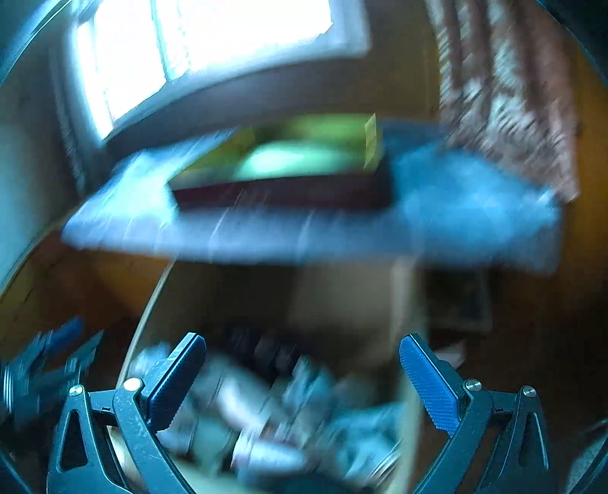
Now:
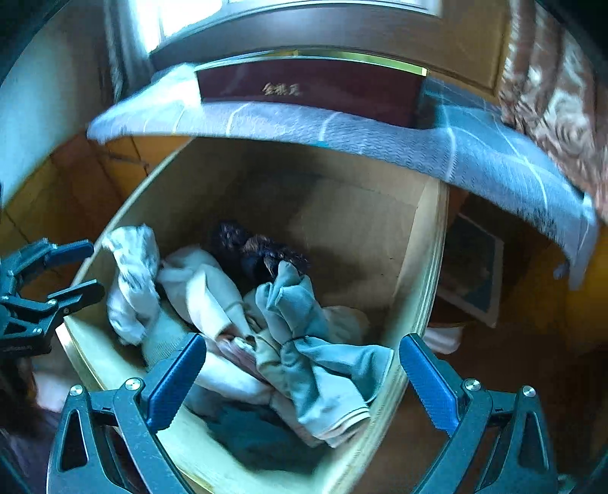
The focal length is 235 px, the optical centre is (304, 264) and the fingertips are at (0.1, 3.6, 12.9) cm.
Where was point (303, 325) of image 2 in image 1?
[332, 405]
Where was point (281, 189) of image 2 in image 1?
[270, 277]
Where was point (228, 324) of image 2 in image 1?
[268, 417]
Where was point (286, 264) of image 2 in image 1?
[304, 361]
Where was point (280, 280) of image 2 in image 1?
[303, 375]
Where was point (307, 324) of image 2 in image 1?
[335, 403]
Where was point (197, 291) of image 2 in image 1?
[232, 394]
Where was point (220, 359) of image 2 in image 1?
[268, 447]
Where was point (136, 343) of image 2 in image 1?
[186, 450]
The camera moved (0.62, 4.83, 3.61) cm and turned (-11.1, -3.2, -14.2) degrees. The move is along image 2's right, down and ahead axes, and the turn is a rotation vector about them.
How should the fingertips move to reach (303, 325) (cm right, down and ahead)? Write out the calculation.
Match in image 1: (332, 405)
Lens distortion: too large to triangulate
Estimated depth: about 14.1 cm
Right of the camera = (x - centre x) * depth / focal length = (303 - 304) * 14.1 / 235 = -0.1 cm
Down from the camera = (y - centre y) * depth / focal length = (325 - 264) * 14.1 / 235 = 3.7 cm
Offset = (right, down, depth) - fingertips = (-0.1, 3.7, 14.1) - (0.1, 3.6, 12.9) = (-0.2, 0.1, 1.2) cm
Would the fingertips close on that exact spot? maybe
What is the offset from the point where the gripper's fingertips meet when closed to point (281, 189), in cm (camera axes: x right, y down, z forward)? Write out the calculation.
Match in image 1: (270, 277)
Lens distortion: too large to triangulate
Estimated depth: about 31.9 cm
Right of the camera: about -3.2 cm
Down from the camera: about -10.7 cm
Offset = (right, down, depth) - fingertips = (-3.2, -10.7, 31.9) - (0.1, 3.6, 12.9) = (-3.3, -14.3, 19.0) cm
Would the fingertips close on that exact spot? no
